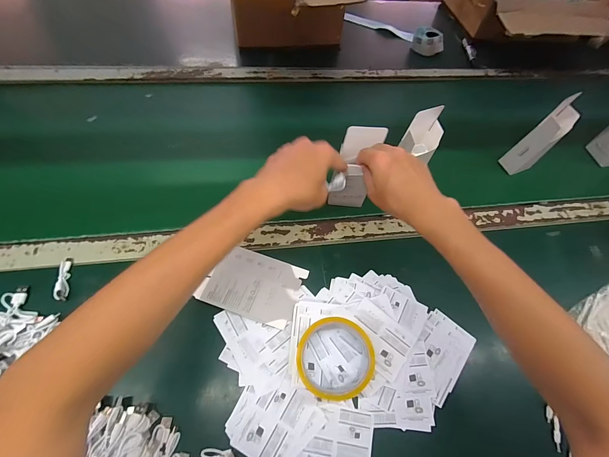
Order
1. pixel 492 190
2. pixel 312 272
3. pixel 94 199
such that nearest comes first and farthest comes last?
pixel 312 272, pixel 94 199, pixel 492 190

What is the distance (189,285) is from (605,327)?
1.953ft

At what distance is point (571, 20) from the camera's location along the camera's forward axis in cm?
76.0

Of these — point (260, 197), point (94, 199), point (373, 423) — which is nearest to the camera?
point (260, 197)

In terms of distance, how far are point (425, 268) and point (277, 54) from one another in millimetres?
766

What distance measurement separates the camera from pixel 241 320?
0.420 metres

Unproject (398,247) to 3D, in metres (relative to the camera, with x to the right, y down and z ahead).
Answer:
(0.158, 0.032, 0.488)

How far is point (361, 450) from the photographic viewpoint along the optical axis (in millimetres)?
358

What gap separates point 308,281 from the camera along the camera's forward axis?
457mm

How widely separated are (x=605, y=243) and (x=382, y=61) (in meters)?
0.715

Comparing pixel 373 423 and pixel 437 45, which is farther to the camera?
pixel 437 45

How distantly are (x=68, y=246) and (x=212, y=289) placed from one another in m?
0.235

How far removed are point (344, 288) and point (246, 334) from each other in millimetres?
158

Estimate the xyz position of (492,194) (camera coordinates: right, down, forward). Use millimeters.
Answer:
(489, -87, 755)

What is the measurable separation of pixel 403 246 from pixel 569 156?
0.763 meters

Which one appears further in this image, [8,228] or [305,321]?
[8,228]

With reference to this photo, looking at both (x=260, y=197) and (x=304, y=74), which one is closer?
(x=260, y=197)

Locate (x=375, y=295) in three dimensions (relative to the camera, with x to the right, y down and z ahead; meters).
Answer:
(0.107, 0.101, 0.440)

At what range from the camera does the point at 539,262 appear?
51.8cm

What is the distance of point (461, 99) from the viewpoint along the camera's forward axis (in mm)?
754

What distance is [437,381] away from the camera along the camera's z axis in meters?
0.392

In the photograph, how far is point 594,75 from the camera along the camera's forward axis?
82.9 centimetres

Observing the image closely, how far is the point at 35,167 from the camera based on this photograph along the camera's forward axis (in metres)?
0.590
